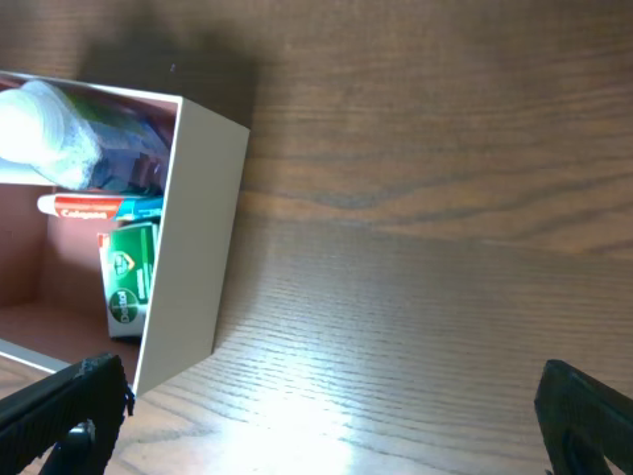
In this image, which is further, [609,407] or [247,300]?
[247,300]

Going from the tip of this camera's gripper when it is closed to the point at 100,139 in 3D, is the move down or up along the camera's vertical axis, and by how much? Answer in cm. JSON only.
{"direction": "up", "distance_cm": 9.6}

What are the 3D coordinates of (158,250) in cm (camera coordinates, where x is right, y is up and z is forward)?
(-9.5, -0.8, 26.0)

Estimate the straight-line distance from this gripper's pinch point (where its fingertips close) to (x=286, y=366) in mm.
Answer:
251

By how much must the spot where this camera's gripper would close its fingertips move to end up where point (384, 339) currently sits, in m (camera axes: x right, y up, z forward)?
(0.048, -0.041, 0.218)

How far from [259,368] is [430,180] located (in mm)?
197

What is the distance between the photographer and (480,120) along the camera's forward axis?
29.0 cm

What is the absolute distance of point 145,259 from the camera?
1.101 feet

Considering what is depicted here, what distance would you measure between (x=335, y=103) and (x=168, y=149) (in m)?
0.137

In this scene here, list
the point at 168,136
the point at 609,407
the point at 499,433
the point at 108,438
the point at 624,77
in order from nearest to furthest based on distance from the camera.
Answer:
1. the point at 609,407
2. the point at 108,438
3. the point at 624,77
4. the point at 499,433
5. the point at 168,136

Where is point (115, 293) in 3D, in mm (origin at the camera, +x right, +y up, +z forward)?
(-160, -44, 342)

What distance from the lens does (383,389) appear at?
1.033ft

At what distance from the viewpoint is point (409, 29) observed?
302mm

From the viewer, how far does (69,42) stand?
38.6 centimetres

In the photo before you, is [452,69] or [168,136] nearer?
[452,69]

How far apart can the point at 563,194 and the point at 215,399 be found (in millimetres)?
305

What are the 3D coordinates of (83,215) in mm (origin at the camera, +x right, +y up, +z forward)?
(-196, 18, 364)

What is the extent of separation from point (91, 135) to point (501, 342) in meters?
0.299

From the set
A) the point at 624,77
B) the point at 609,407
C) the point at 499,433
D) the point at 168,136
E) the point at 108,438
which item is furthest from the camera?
the point at 168,136

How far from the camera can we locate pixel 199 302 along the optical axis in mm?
318

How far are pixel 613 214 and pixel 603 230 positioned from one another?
0.039 ft

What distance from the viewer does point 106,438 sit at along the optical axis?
9.0 centimetres

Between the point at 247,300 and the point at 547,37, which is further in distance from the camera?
the point at 247,300

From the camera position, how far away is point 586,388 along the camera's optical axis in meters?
0.078

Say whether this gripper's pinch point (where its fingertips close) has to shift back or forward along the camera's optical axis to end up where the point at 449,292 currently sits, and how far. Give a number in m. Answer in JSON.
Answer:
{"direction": "forward", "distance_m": 0.204}

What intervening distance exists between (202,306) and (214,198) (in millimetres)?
83

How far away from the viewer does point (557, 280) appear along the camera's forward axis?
0.916 feet
